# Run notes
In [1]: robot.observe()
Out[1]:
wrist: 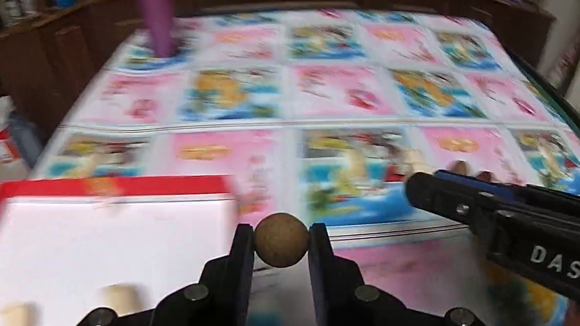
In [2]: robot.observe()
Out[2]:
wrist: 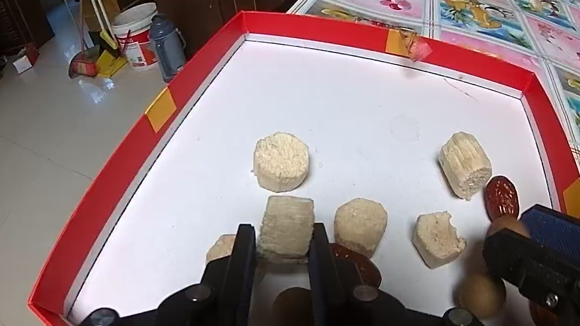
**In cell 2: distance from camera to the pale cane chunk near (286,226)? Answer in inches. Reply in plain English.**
4.2 inches, roughly.

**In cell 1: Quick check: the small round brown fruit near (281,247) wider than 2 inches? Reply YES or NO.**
NO

